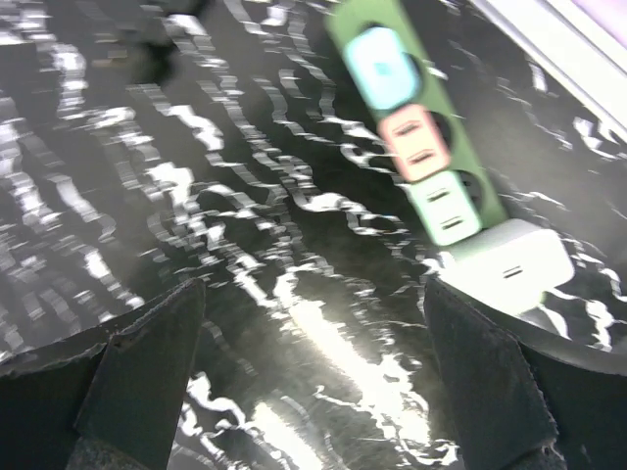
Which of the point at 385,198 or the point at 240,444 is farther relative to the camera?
the point at 240,444

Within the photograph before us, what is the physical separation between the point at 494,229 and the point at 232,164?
0.213 meters

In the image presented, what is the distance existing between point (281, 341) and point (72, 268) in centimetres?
23.0

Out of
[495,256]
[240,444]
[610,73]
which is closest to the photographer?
[495,256]

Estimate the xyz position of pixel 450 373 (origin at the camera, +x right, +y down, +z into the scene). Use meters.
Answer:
(0.042, 0.043, 0.122)

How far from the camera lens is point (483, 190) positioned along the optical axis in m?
0.281

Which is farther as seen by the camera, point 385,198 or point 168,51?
point 168,51

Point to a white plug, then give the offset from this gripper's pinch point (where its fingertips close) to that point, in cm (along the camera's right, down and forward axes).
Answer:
(512, 262), offset (10.9, -0.6, 6.1)

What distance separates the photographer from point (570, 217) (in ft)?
0.904

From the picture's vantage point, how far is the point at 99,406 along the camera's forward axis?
79mm

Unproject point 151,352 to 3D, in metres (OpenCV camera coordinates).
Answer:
(-0.045, 0.031, 0.103)

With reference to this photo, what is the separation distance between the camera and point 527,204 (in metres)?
0.282

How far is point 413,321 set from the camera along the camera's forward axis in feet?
1.032

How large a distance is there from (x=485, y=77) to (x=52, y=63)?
382 millimetres

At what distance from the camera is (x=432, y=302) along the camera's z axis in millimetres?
140

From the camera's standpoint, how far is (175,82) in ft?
1.085

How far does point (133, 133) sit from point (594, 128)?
1.215ft

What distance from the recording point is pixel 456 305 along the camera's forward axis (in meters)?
0.116

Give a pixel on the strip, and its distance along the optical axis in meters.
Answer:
[490, 201], 0.286 meters
